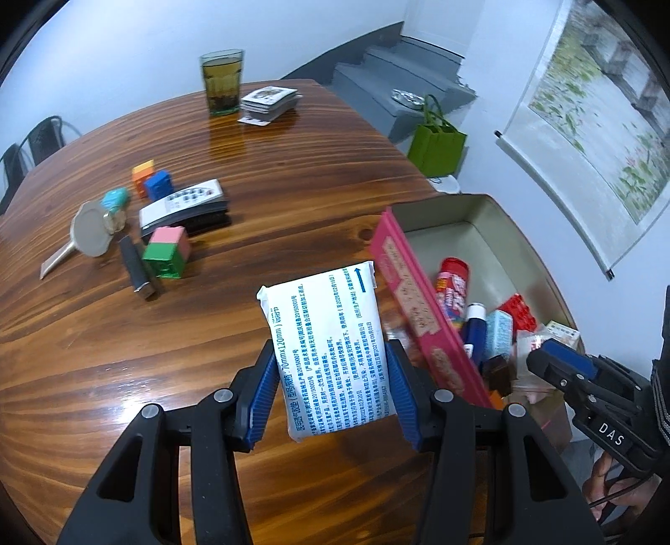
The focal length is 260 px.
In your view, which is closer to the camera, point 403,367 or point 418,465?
point 403,367

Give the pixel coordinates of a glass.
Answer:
(222,81)

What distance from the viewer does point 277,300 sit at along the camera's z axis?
0.111m

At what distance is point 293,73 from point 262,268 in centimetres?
185.5

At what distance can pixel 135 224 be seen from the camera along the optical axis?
24.3 centimetres

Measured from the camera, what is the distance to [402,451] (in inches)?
6.59

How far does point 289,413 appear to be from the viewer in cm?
9.9

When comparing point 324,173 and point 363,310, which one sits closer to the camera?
point 363,310

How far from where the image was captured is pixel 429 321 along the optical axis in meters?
0.193

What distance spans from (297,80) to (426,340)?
74.2cm

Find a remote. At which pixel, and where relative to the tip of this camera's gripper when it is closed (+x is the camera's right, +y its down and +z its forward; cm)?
[184,205], offset (-16.3, -11.9, 11.7)

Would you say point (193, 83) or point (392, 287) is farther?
point (193, 83)

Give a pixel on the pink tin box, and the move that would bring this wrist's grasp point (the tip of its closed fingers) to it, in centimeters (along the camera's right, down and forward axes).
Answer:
(473, 214), offset (19.4, -12.4, 17.0)

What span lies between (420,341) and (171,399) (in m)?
0.219

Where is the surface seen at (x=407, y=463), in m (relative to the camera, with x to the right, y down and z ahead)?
(0.062, 0.148, 0.162)

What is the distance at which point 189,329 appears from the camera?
0.640ft

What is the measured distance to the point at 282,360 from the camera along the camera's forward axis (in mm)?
104

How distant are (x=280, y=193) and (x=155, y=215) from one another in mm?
153

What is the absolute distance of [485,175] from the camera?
3.423 feet

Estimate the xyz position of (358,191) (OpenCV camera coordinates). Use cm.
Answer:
(3.6, -11.4, 31.5)
